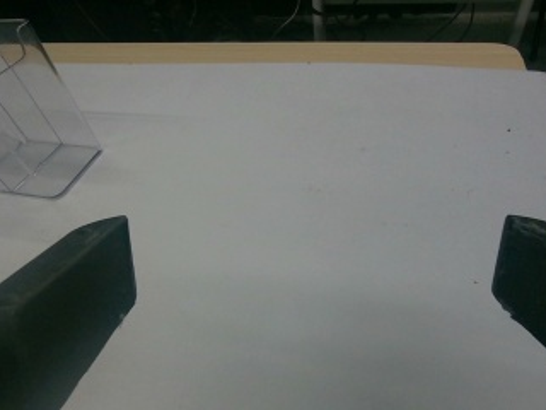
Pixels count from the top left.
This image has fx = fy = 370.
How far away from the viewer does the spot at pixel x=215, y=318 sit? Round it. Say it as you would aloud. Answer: Nineteen centimetres
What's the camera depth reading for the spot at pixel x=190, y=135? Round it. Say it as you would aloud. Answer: Thirty centimetres
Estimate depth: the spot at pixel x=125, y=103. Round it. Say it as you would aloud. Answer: Thirty-five centimetres
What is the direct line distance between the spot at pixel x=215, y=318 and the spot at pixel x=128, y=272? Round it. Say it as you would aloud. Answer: Eleven centimetres
